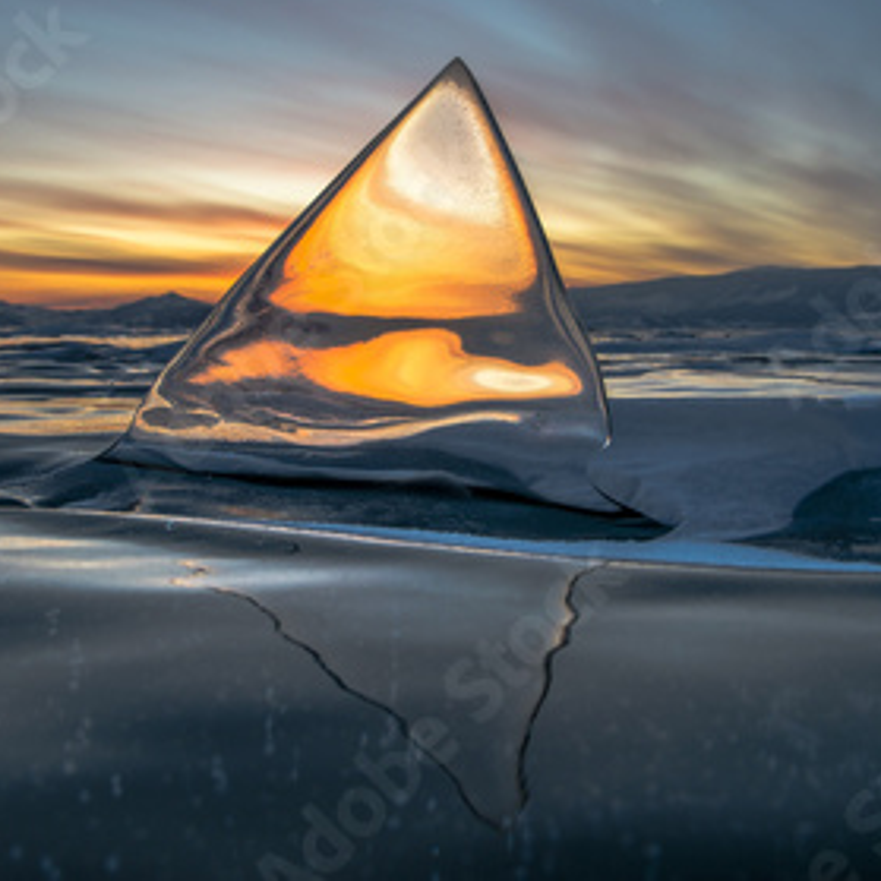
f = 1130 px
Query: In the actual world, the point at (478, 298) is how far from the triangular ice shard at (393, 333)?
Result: 10.0 cm
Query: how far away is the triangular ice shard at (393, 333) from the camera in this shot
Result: 119.6 cm
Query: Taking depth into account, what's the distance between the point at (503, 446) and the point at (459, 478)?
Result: 5.6 cm
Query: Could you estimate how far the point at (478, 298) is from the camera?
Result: 115.9 cm
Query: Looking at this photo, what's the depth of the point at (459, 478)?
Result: 110.3 cm
